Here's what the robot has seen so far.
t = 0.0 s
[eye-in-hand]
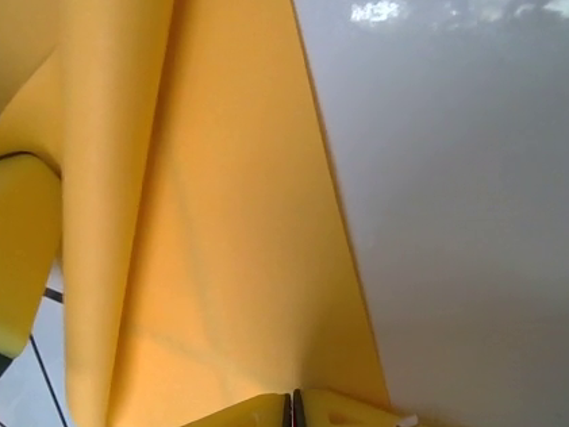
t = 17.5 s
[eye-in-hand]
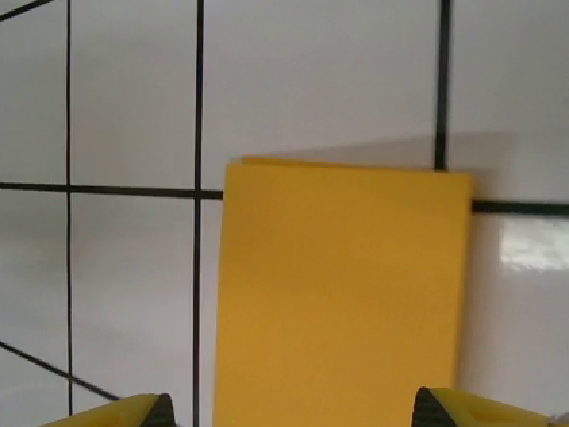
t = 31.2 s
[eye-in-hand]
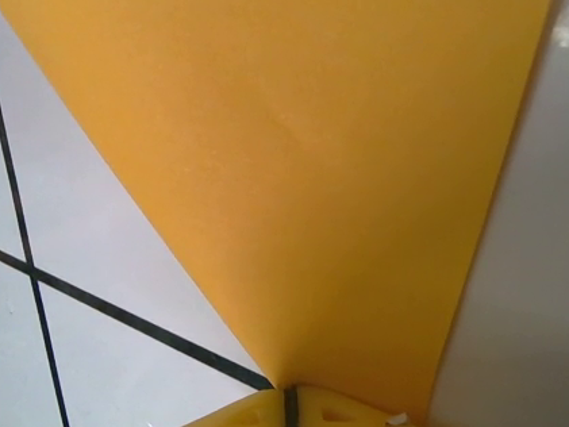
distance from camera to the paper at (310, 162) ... 72 millimetres
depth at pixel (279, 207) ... 78 millimetres
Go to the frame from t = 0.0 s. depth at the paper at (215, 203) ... 91 millimetres
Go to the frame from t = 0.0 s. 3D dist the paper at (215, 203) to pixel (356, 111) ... 34 millimetres
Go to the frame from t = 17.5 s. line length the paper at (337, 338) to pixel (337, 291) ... 15 millimetres
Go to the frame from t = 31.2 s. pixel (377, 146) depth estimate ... 66 millimetres
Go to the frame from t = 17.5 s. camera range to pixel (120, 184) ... 245 millimetres
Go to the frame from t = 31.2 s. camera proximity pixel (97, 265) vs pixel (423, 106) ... pixel (423, 106)
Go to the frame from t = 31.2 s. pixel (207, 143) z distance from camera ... 81 millimetres
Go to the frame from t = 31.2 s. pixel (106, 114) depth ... 95 millimetres
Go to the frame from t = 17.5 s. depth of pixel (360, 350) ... 166 millimetres
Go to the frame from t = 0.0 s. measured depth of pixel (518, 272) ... 62 millimetres
